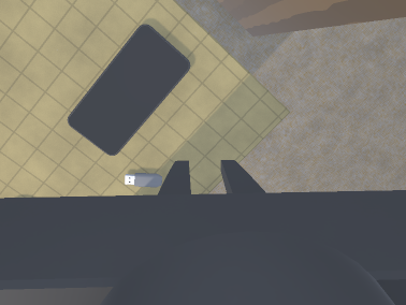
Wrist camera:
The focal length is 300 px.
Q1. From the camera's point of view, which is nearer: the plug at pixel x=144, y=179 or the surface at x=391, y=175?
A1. plug at pixel x=144, y=179

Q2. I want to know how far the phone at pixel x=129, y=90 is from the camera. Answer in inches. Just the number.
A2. 13.1

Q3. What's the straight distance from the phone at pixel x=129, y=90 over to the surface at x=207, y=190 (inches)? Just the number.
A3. 6.4

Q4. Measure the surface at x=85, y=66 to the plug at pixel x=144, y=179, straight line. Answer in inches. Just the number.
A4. 6.0

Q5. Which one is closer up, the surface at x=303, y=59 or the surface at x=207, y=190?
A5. surface at x=207, y=190

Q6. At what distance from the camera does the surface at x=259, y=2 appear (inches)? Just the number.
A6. 25.1

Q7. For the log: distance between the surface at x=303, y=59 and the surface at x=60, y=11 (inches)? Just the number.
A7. 34.5

